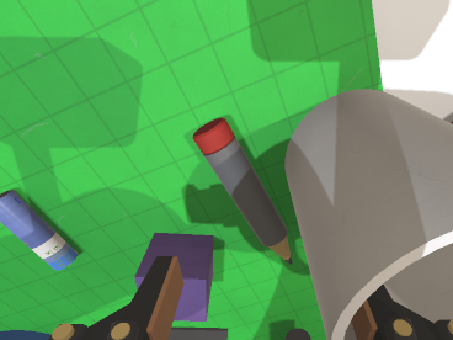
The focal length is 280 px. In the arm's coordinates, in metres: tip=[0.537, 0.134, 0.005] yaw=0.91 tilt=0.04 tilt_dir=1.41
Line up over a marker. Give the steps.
Marker: at (243, 184)
Where the gripper would land: (258, 202)
Offset right in the image ≈ -0.007 m
Offset up in the image ≈ 0.012 m
Image right, in the arm's axes = (cos(yaw), sin(yaw)) = (cos(0.91), sin(0.91)) = (0.614, 0.790)
Image up, in the arm's axes = (-sin(yaw), cos(yaw)) = (-0.790, 0.614)
Move = offset right × image right + offset up × image up = -0.007 × (0.614, 0.790) + 0.012 × (-0.790, 0.614) = (-0.014, 0.002) m
Goal = tip + move = (0.537, 0.134) + (-0.014, 0.002) = (0.523, 0.136) m
Distance to move = √((-0.014)² + 0.002²) = 0.014 m
Lined up before the move (within 0.02 m)? 0.014 < 0.02, so yes
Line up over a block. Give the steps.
Block: at (191, 266)
Where the gripper would land: (258, 202)
Offset right in the image ≈ -0.037 m
Offset up in the image ≈ -0.032 m
Image right, in the arm's axes = (cos(yaw), sin(yaw)) = (cos(0.91), sin(0.91)) = (0.614, 0.790)
Image up, in the arm's axes = (-sin(yaw), cos(yaw)) = (-0.790, 0.614)
Move = offset right × image right + offset up × image up = -0.037 × (0.614, 0.790) + (-0.032) × (-0.790, 0.614) = (0.003, -0.049) m
Goal = tip + move = (0.537, 0.134) + (0.003, -0.049) = (0.540, 0.085) m
Distance to move = √(0.003² + (-0.049)²) = 0.049 m
Lined up before the move (within 0.02 m)? 0.049 ≥ 0.02, so no
